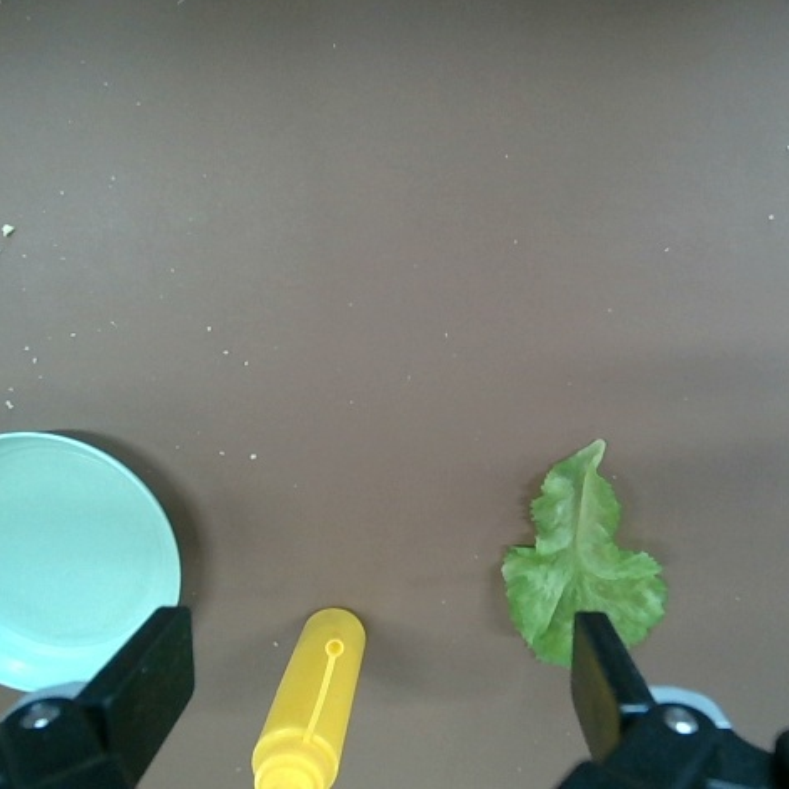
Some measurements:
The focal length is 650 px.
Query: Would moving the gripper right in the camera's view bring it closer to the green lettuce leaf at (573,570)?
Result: Yes
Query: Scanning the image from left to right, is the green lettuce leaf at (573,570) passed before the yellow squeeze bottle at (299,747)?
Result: No
